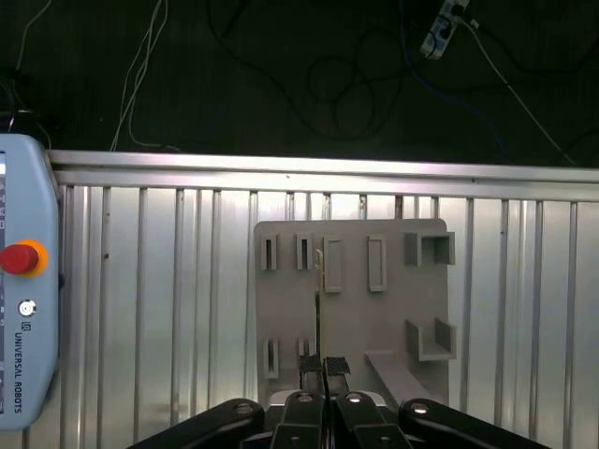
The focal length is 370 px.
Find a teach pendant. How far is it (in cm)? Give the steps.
Position in the image: (23, 281)
Edge pixels: (29, 137), (29, 425)
Size in pixels = 425 - 137 = 288 px
Actual size ≈ 28.8 cm
Distance = focal length * actual size / size in pixels = 370 * 28.8 / 288 = 37.0 cm
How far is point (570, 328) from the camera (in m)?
0.411
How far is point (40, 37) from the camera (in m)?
1.242
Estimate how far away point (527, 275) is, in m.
0.411
